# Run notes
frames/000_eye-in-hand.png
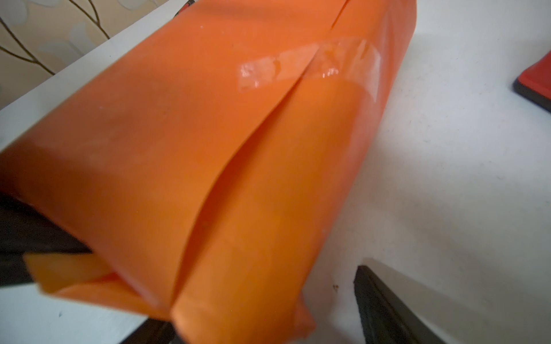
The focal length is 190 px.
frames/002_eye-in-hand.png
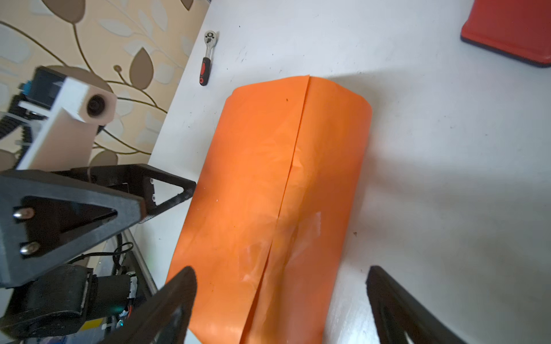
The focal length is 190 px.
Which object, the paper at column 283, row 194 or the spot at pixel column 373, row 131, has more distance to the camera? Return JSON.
{"estimate": "spot at pixel column 373, row 131"}
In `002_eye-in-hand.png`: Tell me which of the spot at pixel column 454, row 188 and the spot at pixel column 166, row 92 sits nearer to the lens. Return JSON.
{"estimate": "spot at pixel column 454, row 188"}
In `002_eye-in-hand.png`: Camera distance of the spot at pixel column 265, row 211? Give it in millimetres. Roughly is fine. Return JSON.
{"estimate_mm": 135}
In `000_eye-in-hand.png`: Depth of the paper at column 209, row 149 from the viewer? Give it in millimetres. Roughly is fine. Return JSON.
{"estimate_mm": 67}
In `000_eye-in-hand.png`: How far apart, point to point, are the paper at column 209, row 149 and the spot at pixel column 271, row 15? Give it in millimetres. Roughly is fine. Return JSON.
{"estimate_mm": 82}
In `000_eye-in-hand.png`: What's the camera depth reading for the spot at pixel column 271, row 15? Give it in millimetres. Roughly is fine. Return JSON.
{"estimate_mm": 104}
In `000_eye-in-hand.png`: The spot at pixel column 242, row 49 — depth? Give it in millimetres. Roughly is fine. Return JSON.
{"estimate_mm": 91}
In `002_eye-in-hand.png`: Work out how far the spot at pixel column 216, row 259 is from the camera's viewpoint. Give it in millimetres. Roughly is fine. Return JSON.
{"estimate_mm": 148}
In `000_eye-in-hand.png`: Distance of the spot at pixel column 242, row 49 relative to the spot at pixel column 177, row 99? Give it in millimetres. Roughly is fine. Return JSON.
{"estimate_mm": 38}
